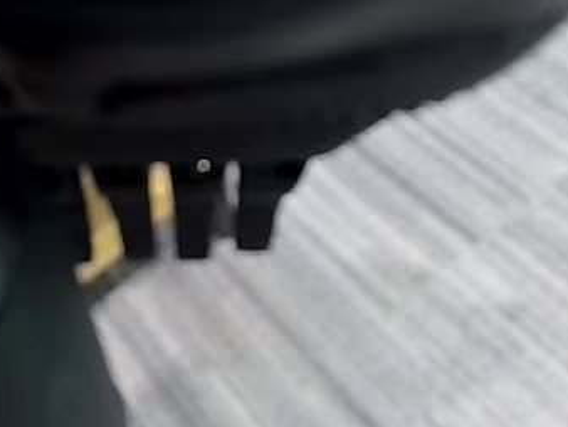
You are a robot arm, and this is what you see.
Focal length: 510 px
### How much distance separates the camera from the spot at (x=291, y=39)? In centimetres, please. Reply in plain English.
Seen from the camera, the spot at (x=291, y=39) lies at a depth of 5.0 centimetres.

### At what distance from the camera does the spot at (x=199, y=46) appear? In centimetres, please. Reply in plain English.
The spot at (x=199, y=46) sits 4.9 centimetres from the camera.

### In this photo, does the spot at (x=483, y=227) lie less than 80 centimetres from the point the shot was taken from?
Yep

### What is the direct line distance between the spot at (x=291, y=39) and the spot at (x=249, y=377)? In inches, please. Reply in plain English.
A straight line from the spot at (x=291, y=39) to the spot at (x=249, y=377) would be 20.3 inches long.

